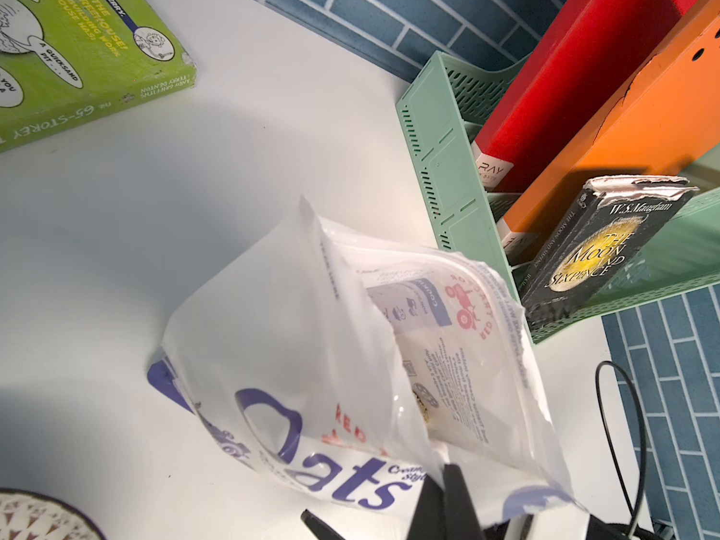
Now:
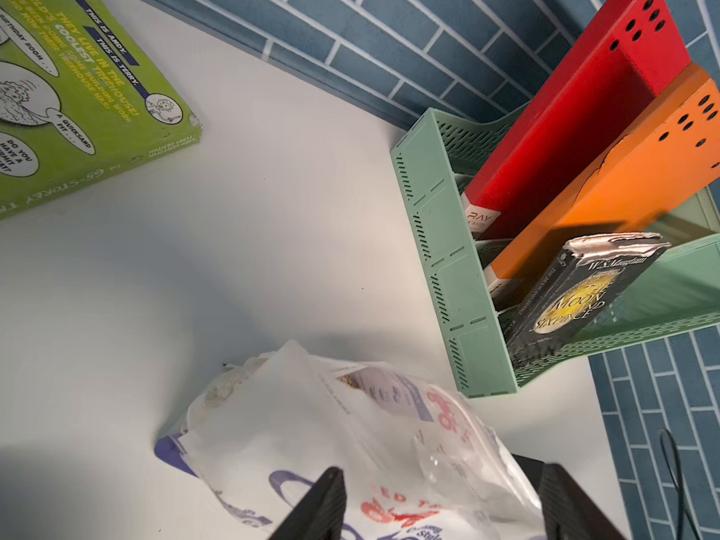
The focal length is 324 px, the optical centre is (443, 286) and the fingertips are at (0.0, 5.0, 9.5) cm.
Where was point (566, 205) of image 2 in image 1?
[586, 143]
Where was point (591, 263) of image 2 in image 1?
[613, 204]
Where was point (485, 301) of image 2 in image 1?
[499, 255]
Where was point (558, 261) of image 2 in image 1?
[578, 203]
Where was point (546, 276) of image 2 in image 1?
[564, 221]
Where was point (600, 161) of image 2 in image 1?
[625, 88]
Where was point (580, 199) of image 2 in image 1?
[602, 135]
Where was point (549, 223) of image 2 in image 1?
[567, 164]
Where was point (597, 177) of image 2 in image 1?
[622, 108]
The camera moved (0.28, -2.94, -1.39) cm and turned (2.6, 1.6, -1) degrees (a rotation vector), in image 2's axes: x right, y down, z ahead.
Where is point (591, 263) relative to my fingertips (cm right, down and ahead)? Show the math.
Match in image 1: (613, 204)
Lens distortion: small, but non-square pixels can throw off triangulation
Depth by eye ≈ 29.5 cm
Right of the camera = (x - centre x) · depth / focal length = (591 - 443) · 29.5 / 324 = 13.5 cm
Down from the camera = (y - centre y) · depth / focal length = (263 - 286) · 29.5 / 324 = -2.1 cm
Offset = (right, down, depth) - fingertips = (13.5, -2.1, 29.5) - (0.0, 5.0, 9.5) = (13.5, -7.1, 20.0) cm
Between the fingers? no
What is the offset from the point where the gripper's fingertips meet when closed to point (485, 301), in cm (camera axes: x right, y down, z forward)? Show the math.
Match in image 1: (499, 255)
Lens distortion: small, but non-square pixels can throw off triangulation
Depth by eye ≈ 35.5 cm
Right of the camera = (x - centre x) · depth / focal length = (485 - 443) · 35.5 / 324 = 4.6 cm
Down from the camera = (y - centre y) · depth / focal length = (301 - 286) · 35.5 / 324 = 1.6 cm
Offset = (right, down, depth) - fingertips = (4.6, 1.6, 35.5) - (0.0, 5.0, 9.5) = (4.6, -3.4, 26.0) cm
Between the fingers? no
